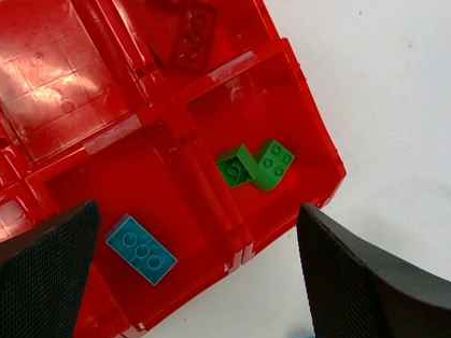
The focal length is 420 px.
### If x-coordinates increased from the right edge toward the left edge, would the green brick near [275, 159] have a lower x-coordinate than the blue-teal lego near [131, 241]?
yes

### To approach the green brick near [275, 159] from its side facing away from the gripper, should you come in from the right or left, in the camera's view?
right

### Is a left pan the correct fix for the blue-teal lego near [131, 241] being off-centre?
yes

